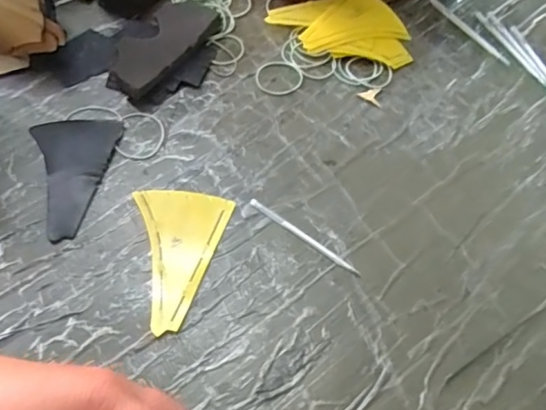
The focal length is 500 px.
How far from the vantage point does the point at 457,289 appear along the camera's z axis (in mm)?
405

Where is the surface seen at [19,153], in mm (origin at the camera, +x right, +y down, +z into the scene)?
(-233, -48, 452)

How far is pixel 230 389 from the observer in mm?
363

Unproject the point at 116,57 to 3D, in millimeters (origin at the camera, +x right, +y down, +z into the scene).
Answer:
(-154, -145, 489)

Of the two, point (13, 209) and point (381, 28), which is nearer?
point (13, 209)

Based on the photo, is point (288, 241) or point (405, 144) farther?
point (405, 144)

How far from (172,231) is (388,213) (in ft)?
0.606

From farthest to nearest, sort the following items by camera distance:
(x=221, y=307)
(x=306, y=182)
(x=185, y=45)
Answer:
(x=185, y=45) → (x=306, y=182) → (x=221, y=307)

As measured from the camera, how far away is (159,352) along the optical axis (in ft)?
1.224

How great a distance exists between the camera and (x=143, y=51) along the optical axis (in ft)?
1.589

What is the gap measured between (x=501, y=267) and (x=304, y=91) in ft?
0.781

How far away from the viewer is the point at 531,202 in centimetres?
44.4

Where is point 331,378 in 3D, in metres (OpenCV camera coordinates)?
(0.042, 0.126, 0.369)

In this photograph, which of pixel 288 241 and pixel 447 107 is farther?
pixel 447 107

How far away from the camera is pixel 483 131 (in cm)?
47.8

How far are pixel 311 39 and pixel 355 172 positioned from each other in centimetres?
15.3

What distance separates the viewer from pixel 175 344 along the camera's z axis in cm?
37.6

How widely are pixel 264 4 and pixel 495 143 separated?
27.9 cm

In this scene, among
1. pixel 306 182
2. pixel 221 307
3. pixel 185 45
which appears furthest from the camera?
pixel 185 45

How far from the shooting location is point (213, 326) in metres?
0.385

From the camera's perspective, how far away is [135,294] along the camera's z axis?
0.391 meters

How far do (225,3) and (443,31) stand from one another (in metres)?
0.235

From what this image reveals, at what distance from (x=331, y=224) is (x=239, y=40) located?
0.228 meters
